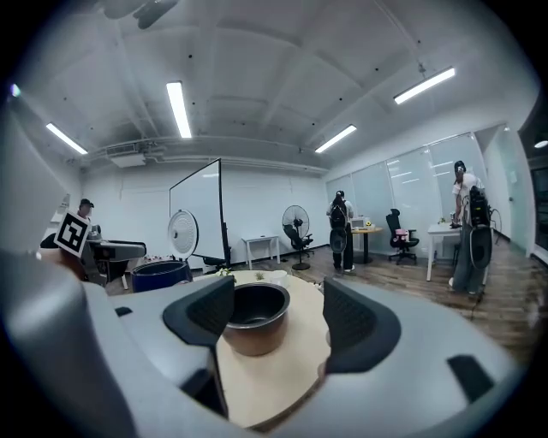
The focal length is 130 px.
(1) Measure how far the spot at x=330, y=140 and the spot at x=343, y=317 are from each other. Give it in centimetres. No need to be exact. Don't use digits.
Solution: three hundred thirty-two centimetres
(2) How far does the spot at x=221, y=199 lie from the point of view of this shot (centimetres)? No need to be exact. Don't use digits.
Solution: one hundred two centimetres
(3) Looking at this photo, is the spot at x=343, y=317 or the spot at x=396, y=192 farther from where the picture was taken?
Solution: the spot at x=396, y=192
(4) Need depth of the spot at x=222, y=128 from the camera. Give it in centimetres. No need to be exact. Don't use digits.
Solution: two hundred ninety-four centimetres
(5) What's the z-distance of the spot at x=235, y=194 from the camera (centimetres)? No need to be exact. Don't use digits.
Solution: three hundred thirty-nine centimetres
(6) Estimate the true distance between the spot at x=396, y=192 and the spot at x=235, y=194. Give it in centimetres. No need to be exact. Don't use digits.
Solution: four hundred five centimetres
